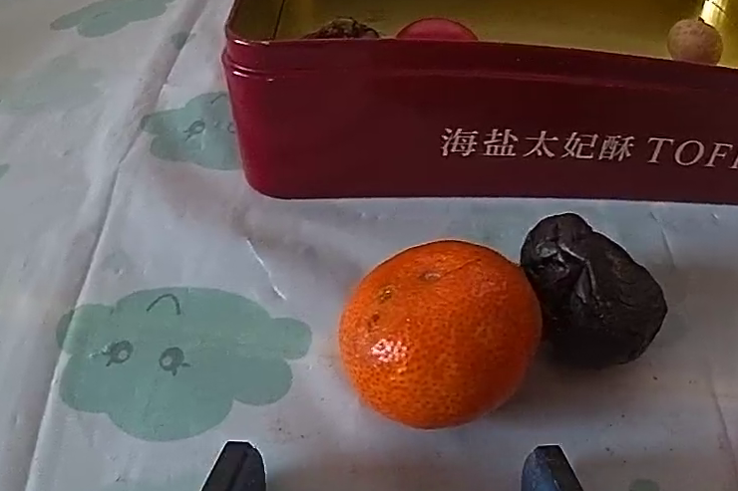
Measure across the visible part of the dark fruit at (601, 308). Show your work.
Real size ≈ 3.6 cm
Endpoints: (569, 213), (620, 363)
Size in the image = sqrt((620 - 569)^2 + (363 - 213)^2) = 158 px
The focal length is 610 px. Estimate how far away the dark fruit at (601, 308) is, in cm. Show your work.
Depth = focal length * real size / size in the image = 610 * 3.6 / 158 = 13.9 cm
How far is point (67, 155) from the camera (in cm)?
19.4
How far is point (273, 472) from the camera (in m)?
0.127
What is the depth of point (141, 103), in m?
0.211
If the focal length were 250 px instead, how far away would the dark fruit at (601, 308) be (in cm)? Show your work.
Depth = focal length * real size / size in the image = 250 * 3.6 / 158 = 5.7 cm
